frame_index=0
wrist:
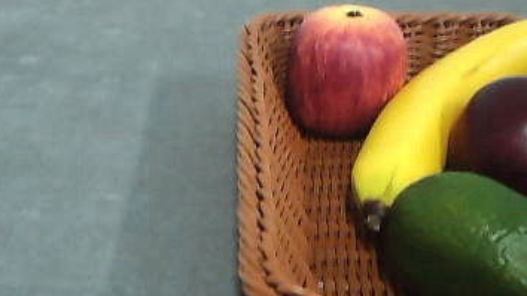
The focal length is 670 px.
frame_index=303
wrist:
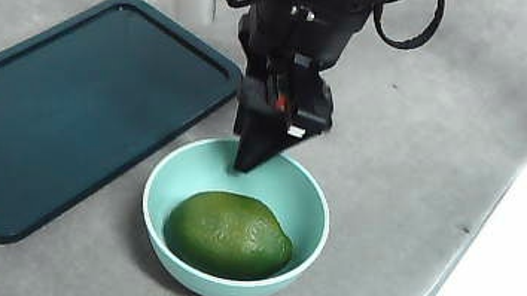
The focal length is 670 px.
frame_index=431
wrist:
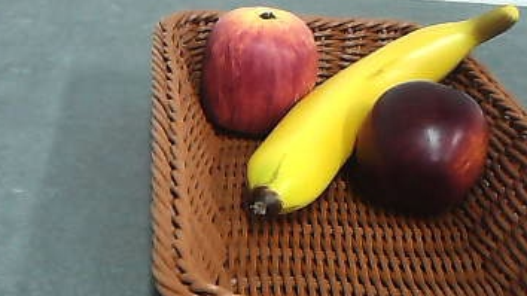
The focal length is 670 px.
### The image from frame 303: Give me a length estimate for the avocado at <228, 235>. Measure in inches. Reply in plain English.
The span of the avocado at <228, 235> along its longest direction is 3.4 inches.

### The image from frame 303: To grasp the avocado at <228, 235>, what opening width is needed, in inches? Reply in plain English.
The breadth of the avocado at <228, 235> is about 2.3 inches.

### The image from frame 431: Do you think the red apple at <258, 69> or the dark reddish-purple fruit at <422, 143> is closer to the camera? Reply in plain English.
Of the red apple at <258, 69> and the dark reddish-purple fruit at <422, 143>, the lower depth value goes to the dark reddish-purple fruit.

